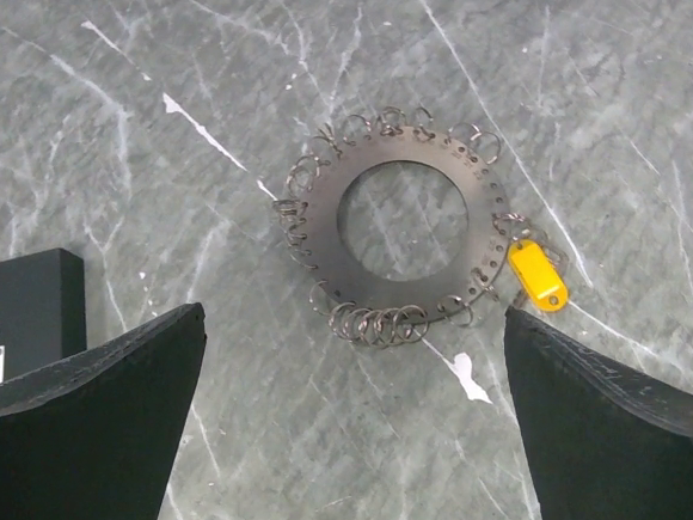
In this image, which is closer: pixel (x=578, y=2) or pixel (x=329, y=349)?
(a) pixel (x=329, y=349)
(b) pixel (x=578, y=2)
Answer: a
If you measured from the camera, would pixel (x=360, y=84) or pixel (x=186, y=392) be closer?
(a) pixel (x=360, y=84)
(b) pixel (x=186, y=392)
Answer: b
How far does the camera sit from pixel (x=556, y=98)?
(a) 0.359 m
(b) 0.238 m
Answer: a
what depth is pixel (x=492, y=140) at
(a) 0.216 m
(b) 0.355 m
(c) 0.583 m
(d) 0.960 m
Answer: b
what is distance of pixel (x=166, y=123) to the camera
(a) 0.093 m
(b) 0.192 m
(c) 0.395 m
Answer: c
